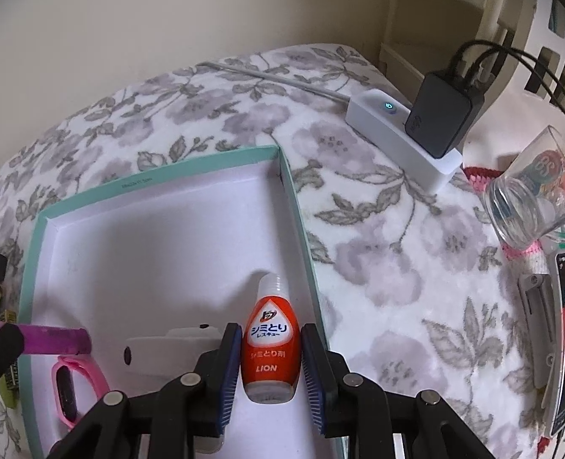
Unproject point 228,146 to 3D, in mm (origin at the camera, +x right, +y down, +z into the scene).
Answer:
(-48, -77, 227)

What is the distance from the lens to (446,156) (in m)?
0.186

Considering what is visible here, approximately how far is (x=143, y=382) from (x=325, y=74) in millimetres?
376

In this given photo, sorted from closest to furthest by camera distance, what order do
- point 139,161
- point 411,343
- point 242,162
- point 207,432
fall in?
1. point 207,432
2. point 411,343
3. point 242,162
4. point 139,161

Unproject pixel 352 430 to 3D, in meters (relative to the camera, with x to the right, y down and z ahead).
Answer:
(0.021, 0.057, 0.056)

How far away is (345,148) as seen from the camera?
8.86 inches

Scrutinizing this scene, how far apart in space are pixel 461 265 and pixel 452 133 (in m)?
0.102

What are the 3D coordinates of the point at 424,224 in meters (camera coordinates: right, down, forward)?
(0.114, -0.007, 0.187)

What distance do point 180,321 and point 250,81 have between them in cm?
27.9

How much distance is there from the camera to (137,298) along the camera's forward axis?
15.8cm

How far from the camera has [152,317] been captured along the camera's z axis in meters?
0.151

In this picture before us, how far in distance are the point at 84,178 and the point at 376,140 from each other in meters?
0.302

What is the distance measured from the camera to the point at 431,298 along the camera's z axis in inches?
6.23

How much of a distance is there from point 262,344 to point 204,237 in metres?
0.100

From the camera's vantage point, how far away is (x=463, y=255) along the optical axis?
6.85 inches

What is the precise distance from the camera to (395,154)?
0.698 ft

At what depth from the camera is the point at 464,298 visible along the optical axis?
0.157 m

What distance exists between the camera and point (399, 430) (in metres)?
0.059

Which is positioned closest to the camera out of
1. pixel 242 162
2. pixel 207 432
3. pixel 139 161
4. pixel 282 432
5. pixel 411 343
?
pixel 207 432

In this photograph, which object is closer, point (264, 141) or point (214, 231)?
point (214, 231)

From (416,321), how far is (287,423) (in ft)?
0.349

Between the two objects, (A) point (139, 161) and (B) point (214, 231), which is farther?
(A) point (139, 161)

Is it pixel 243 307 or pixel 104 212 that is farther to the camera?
pixel 104 212
